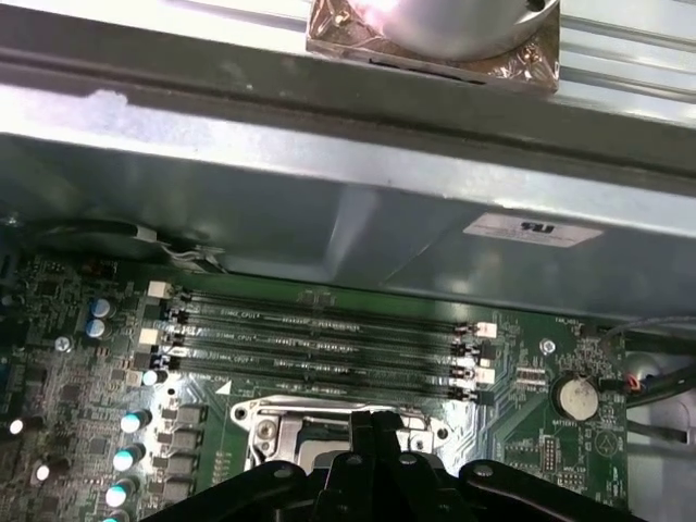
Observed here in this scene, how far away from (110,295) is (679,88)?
37.1 cm

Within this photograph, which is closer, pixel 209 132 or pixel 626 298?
pixel 209 132

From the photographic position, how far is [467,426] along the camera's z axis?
205 millimetres

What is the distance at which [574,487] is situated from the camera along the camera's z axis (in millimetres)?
206

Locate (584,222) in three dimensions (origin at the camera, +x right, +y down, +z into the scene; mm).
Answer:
(38, -7, 68)

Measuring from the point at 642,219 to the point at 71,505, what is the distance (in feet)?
0.738

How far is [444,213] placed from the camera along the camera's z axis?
0.339 feet

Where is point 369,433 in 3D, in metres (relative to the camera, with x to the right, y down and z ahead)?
(0.007, 0.052, 0.133)

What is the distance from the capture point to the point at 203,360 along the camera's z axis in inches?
7.70

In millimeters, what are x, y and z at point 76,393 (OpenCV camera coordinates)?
(-118, 56, 188)

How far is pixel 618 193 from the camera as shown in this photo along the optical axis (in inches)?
2.68

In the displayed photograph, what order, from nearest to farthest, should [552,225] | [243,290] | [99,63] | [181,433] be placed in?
[99,63]
[552,225]
[181,433]
[243,290]

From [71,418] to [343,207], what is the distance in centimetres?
16.1

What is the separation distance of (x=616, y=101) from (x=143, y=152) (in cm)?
31.2

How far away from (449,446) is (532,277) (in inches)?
3.73

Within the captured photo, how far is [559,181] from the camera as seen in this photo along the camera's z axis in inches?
2.64

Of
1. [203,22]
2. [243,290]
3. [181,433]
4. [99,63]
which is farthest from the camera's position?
[203,22]

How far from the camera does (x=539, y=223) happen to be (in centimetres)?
10.3

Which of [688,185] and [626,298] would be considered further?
[626,298]

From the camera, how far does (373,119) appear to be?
0.064 m

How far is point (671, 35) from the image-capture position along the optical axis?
0.955ft

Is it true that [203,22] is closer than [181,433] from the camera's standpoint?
No

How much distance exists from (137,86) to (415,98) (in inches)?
1.60
